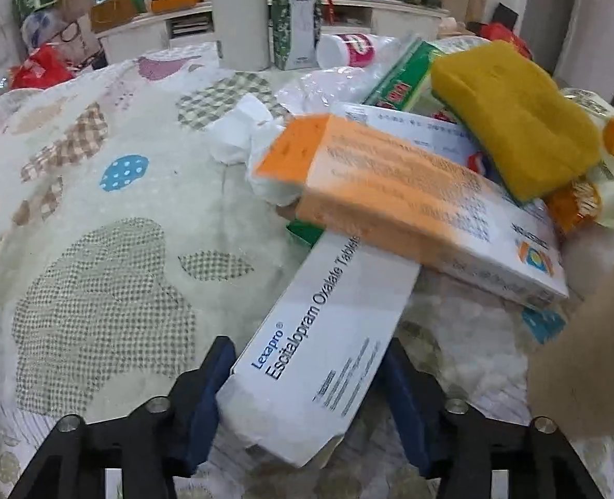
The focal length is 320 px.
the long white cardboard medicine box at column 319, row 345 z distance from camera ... 0.102m.
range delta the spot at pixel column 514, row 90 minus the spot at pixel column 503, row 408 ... 0.023m.
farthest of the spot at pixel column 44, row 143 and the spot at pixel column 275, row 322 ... The spot at pixel column 44, row 143.
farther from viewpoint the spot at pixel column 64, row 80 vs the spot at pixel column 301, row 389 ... The spot at pixel column 64, row 80.
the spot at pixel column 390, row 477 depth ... 0.091m.
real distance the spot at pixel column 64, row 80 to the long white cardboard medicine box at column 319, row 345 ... 2.131m.
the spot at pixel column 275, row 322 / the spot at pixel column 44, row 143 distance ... 0.350m.
